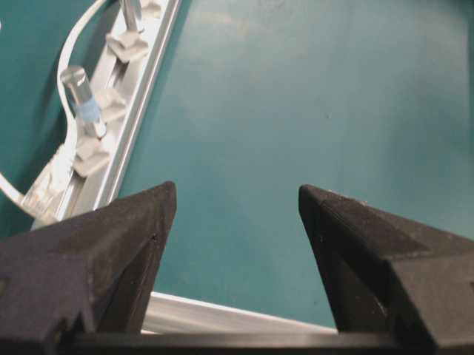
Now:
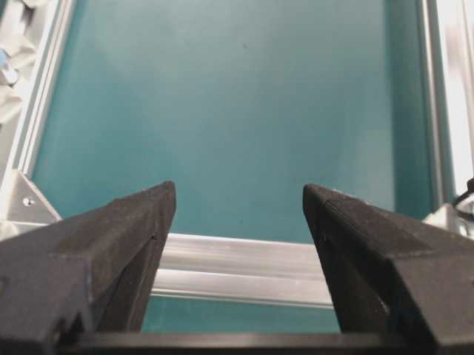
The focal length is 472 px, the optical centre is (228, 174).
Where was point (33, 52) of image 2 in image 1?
[124, 107]
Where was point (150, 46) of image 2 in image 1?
[232, 107]
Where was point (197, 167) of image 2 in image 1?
[271, 236]
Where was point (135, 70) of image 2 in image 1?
[215, 130]
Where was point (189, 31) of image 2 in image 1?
[270, 96]
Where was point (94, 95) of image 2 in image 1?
[173, 151]
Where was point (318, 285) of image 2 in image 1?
out of view
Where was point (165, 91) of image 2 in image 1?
[243, 154]
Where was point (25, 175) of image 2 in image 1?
hidden
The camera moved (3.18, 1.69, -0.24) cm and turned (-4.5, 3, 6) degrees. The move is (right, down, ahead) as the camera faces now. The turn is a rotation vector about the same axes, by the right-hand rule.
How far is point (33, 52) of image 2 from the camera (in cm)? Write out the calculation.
Match in image 1: (124, 107)
Lens distortion: small
Without the rotation = (124, 107) rotated by (4.5, -3, -6) degrees = (88, 81)
Disparity in x = 88 - 33 = 55 px
Pixels from centre = 88 - 228 = -140 px
Depth = (focal length × move right - pixels from centre × move ahead) / disparity = (472 × 3.18 - (-140) × (-0.24)) / 55 = (1500.96 - 33.6) / 55 = 1467.36 / 55 = 26.7 cm
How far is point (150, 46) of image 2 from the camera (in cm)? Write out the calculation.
Match in image 1: (232, 107)
Lens distortion: small
Without the rotation = (232, 107) rotated by (4.5, -3, -6) degrees = (198, 70)
Disparity in x = 198 - 150 = 48 px
Pixels from centre = 198 - 228 = -30 px
Depth = (focal length × move right - pixels from centre × move ahead) / disparity = (472 × 3.18 - (-30) × (-0.24)) / 48 = (1500.96 - 7.2) / 48 = 1493.76 / 48 = 31.1 cm
